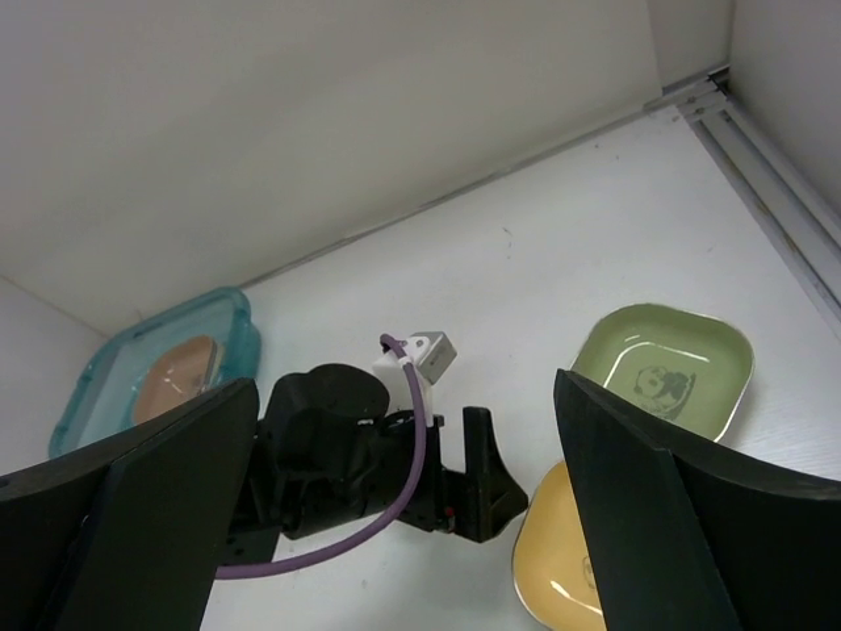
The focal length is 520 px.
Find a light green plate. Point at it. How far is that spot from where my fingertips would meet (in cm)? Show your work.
Where the fingertips would meet: at (404, 386), depth ≈ 14.9 cm
Light green plate: at (681, 364), depth ≈ 48.0 cm
Ahead = object depth - fingertip depth = 48.0 - 14.9 = 33.1 cm
Right of the fingertips ≈ 24.5 cm
Down from the fingertips ≈ 2.3 cm
Straight-line distance = √(ahead² + right² + down²) = √(33.1² + 24.5² + 2.3²) = 41.2 cm
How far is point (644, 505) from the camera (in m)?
0.089
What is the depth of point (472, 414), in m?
0.391
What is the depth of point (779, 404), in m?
0.425
